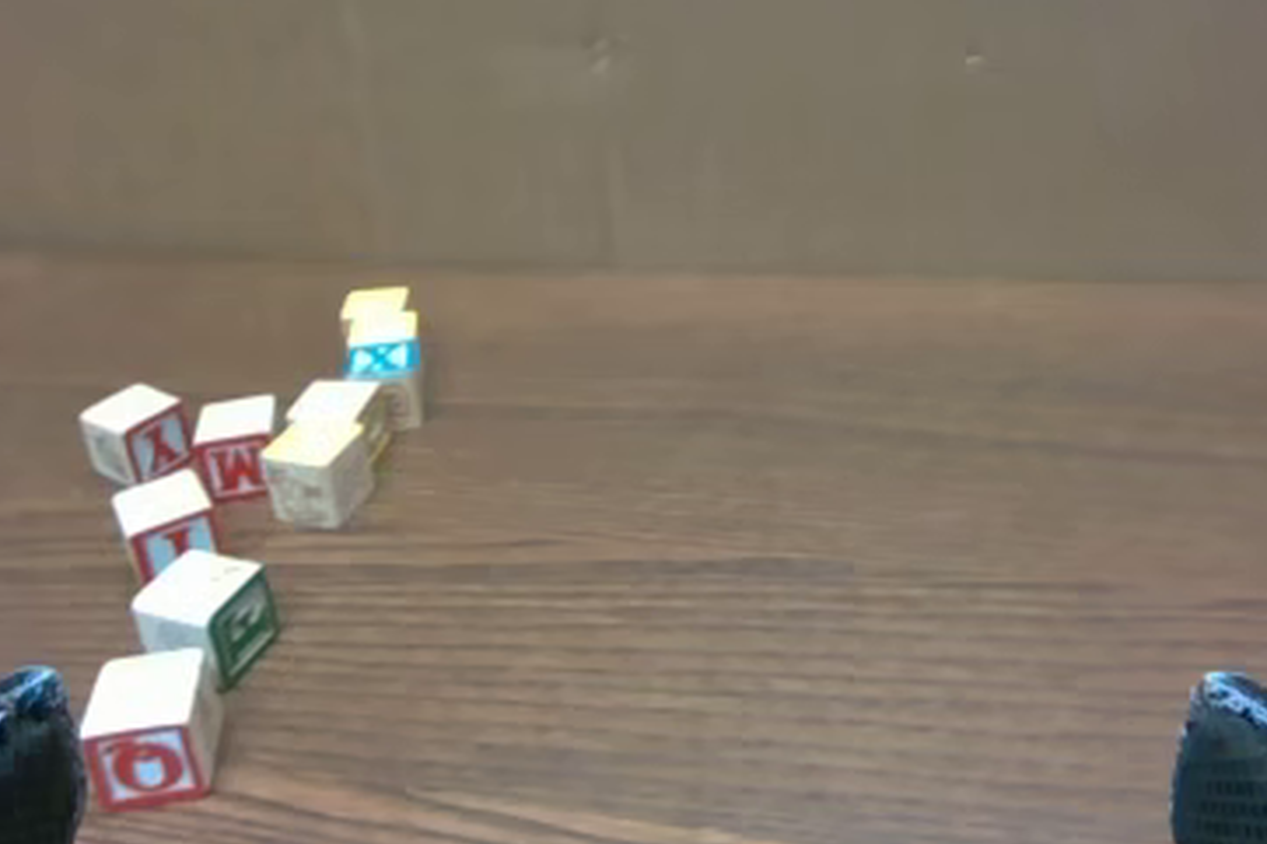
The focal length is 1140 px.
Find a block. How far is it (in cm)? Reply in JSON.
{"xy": [152, 726], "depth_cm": 31.2}
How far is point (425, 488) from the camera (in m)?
0.461
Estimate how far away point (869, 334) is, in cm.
55.3
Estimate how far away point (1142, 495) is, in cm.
42.3
